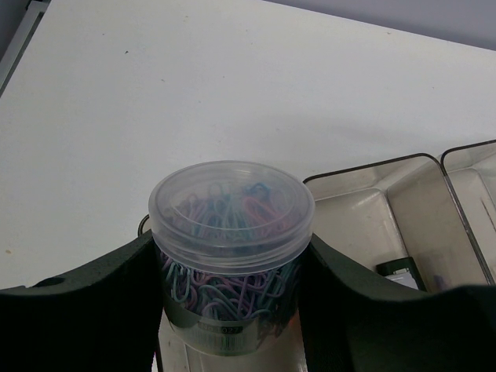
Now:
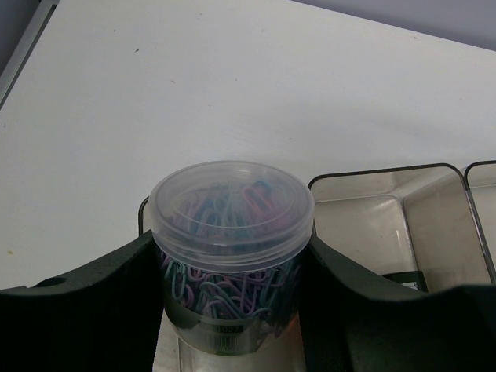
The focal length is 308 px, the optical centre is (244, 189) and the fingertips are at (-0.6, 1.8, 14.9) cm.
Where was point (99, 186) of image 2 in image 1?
[93, 187]
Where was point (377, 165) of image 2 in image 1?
[361, 161]
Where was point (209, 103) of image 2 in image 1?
[198, 102]
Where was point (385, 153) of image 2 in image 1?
[367, 149]
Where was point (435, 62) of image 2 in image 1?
[407, 57]
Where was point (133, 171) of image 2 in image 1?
[126, 172]
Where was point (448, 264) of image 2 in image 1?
[435, 247]
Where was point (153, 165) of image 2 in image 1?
[146, 166]
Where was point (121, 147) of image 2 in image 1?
[113, 147]
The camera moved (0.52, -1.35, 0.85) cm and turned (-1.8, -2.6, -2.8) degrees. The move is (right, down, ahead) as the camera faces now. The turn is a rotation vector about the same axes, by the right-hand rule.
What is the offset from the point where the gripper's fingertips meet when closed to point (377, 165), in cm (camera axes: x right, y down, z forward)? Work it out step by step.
In image 1: (361, 161)
Lens distortion: small
Corrected for the turn = (361, 161) rotated by (1.8, 2.6, 2.8) degrees = (379, 157)
Parallax in y = 157 − 165 = -8 px, too small to triangulate
Depth by eye ≈ 21.2 cm
Right of the camera = (x − centre x) × depth ÷ focal length = (377 − 244) × 21.2 ÷ 308 = 9.2 cm
Down from the camera = (y − centre y) × depth ÷ focal length = (165 − 189) × 21.2 ÷ 308 = -1.7 cm
From the fingertips = (right, down, depth) − fingertips = (9.2, -1.7, 21.2) − (-0.6, 1.8, 14.9) = (9.8, -3.5, 6.3) cm
Between the fingers? no
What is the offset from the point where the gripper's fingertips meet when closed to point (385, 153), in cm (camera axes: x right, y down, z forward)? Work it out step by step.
In image 1: (367, 149)
Lens distortion: small
Corrected for the turn = (367, 149) rotated by (1.8, 2.6, 2.8) degrees = (386, 145)
Parallax in y = 145 − 153 = -8 px, too small to triangulate
Depth by eye ≈ 21.4 cm
Right of the camera = (x − centre x) × depth ÷ focal length = (385 − 244) × 21.4 ÷ 308 = 9.8 cm
Down from the camera = (y − centre y) × depth ÷ focal length = (153 − 189) × 21.4 ÷ 308 = -2.5 cm
From the fingertips = (right, down, depth) − fingertips = (9.8, -2.5, 21.4) − (-0.6, 1.8, 14.9) = (10.4, -4.3, 6.5) cm
Between the fingers? no
